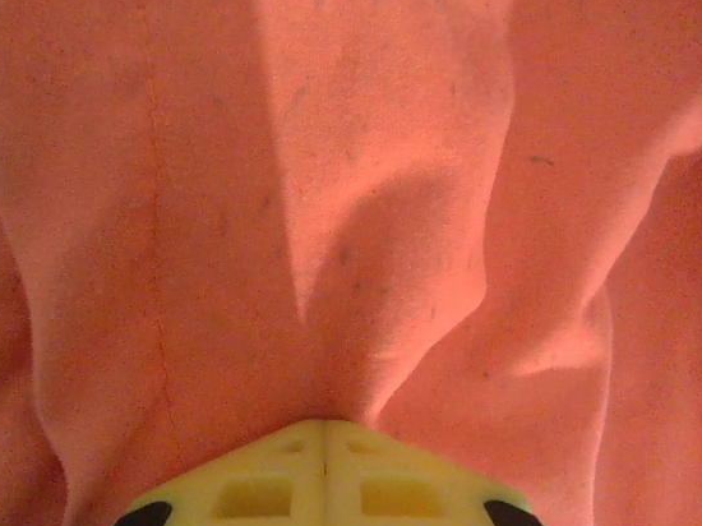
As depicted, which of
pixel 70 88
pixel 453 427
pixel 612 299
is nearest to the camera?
pixel 70 88

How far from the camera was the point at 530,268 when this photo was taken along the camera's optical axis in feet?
0.338

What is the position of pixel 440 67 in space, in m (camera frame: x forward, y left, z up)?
(0.085, -0.015, 0.033)

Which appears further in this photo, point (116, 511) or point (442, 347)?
point (442, 347)

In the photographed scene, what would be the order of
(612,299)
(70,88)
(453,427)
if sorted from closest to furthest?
(70,88) < (453,427) < (612,299)

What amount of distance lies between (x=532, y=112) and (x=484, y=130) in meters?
0.020

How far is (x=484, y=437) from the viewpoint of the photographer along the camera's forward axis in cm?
9.9

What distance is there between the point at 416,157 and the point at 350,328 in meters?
0.030

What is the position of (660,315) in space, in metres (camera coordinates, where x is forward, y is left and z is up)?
(0.127, -0.076, -0.013)

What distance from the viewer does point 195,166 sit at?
0.075 m

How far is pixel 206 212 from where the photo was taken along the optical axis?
76mm

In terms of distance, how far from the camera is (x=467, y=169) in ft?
0.288

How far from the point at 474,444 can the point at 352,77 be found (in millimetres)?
71

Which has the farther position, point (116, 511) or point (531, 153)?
point (531, 153)

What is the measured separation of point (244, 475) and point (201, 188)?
1.67 inches

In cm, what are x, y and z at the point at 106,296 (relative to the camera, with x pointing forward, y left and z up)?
(7.2, 3.6, -0.5)

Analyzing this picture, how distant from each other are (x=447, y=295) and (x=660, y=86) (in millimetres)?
70

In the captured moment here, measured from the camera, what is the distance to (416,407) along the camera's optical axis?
94 millimetres

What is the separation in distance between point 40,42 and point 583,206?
0.101 meters

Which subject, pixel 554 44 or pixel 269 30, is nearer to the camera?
pixel 269 30

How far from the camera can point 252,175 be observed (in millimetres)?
76

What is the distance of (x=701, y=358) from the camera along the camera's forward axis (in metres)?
0.129

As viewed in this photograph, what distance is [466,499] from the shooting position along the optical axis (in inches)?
2.54
